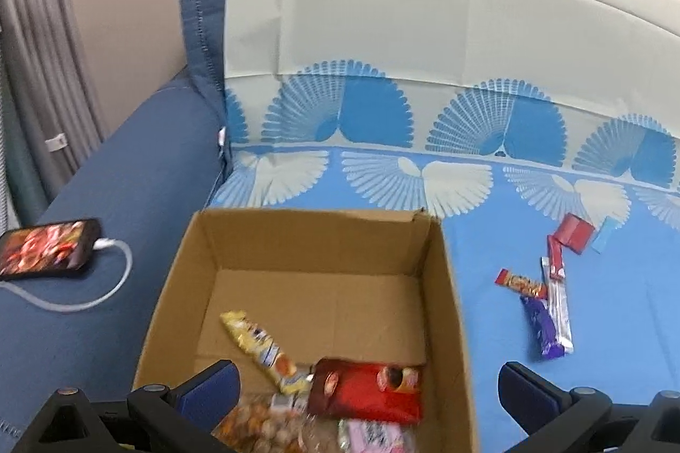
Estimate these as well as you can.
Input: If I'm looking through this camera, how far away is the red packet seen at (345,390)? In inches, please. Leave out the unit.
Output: 15.1
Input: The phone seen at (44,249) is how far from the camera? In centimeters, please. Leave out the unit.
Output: 32.3
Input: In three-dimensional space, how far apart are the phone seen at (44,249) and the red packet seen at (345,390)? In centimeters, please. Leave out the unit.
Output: 36.1
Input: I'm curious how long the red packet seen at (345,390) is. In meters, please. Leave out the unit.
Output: 0.110
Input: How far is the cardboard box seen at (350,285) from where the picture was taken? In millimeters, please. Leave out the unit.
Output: 497
